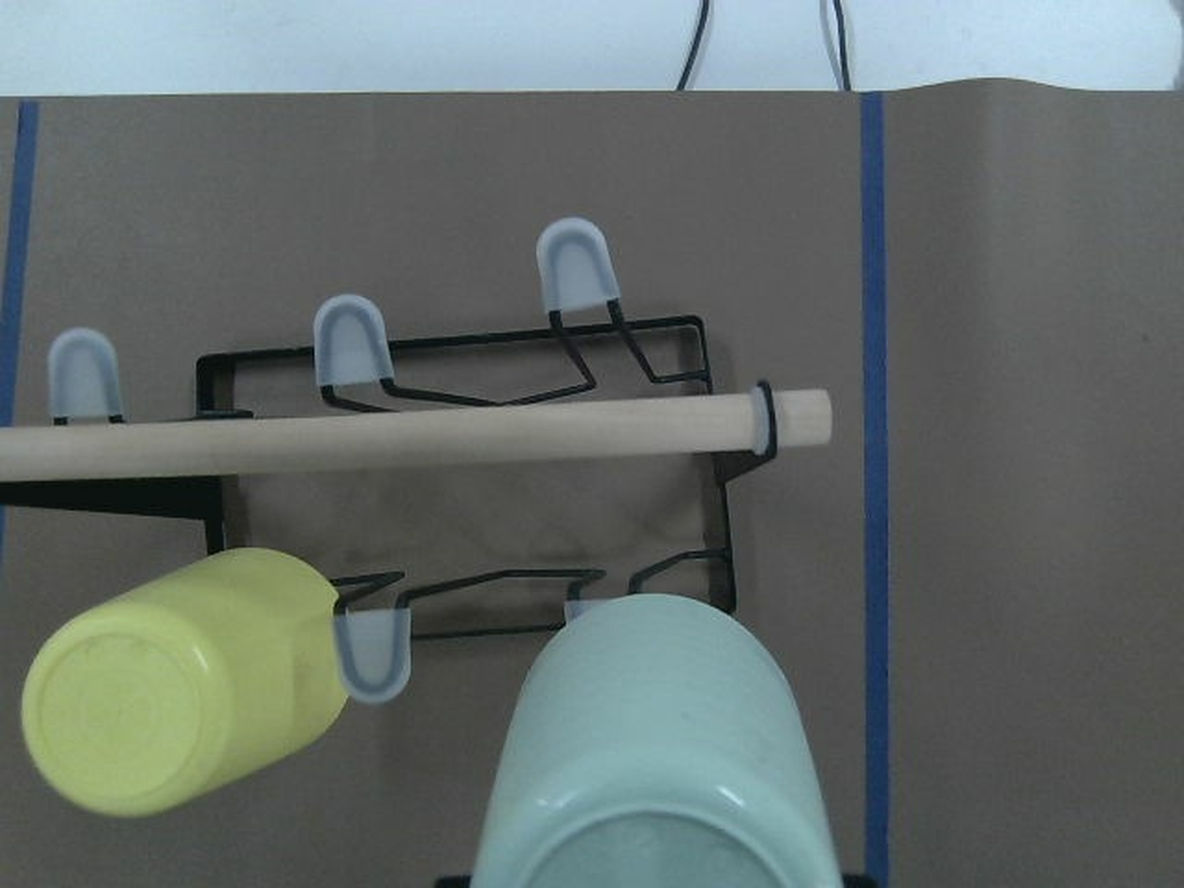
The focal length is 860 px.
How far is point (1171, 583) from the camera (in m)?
0.370
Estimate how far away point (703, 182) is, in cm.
39.5
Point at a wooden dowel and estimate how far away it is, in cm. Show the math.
Location: (700, 424)
Endpoints: (378, 414), (380, 466)
Size in pixels = √((380 − 378)² + (466 − 414)²) = 52 px
True size ≈ 1.3 cm
Distance = focal length × true size / size in pixels = 860 × 1.3 / 52 = 21.5 cm
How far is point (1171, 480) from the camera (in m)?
0.374
